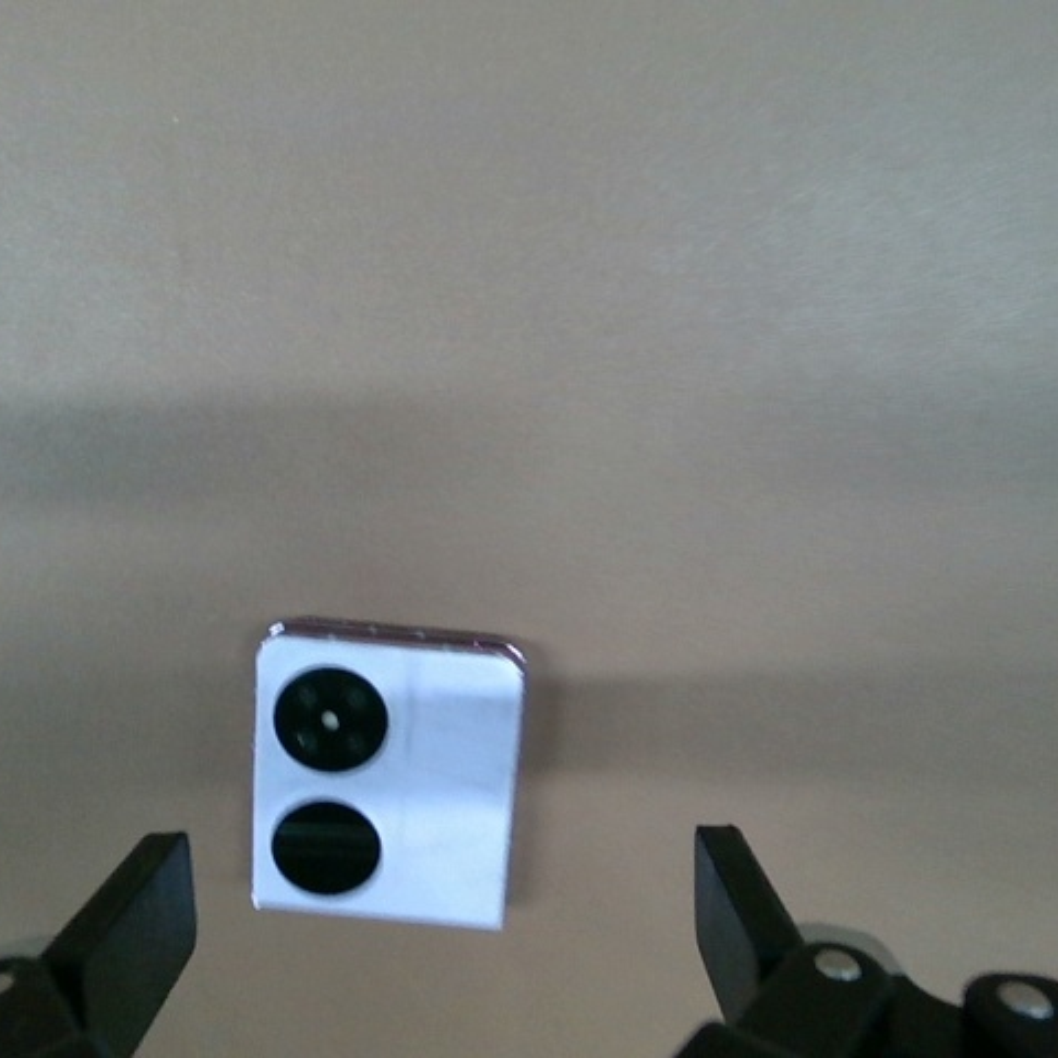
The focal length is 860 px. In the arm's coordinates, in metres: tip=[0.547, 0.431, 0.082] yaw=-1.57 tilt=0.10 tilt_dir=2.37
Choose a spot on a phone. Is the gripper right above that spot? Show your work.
Phone: pixel (391, 772)
Where the gripper would land: (475, 713)
Offset right in the image ≈ -0.023 m
Offset up in the image ≈ -0.017 m
Image right, in the arm's axes = (cos(yaw), sin(yaw)) = (cos(-1.57), sin(-1.57)) = (0.001, -1.000)
Image up, in the arm's axes = (-sin(yaw), cos(yaw)) = (1.000, 0.001)
Move = offset right × image right + offset up × image up = -0.023 × (0.001, -1.000) + (-0.017) × (1.000, 0.001) = (-0.017, 0.023) m
Target = tip + move = (0.547, 0.431) + (-0.017, 0.023) = (0.530, 0.454) m
Length of the move = √((-0.017)² + 0.023²) = 0.029 m
Lined up (within 0.02 m)? 0.029 ≥ 0.02, so no
